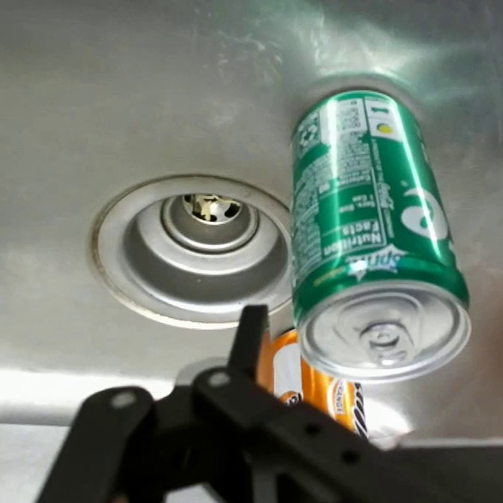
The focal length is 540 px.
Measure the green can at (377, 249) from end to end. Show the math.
True span ~ 11.3 cm
Endpoints: (368, 90), (385, 380)
Span in pixels = sqrt((385 - 368)**2 + (380 - 90)**2) = 290 px
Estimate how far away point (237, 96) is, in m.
0.223
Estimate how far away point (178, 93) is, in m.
0.220
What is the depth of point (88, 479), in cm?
8.6
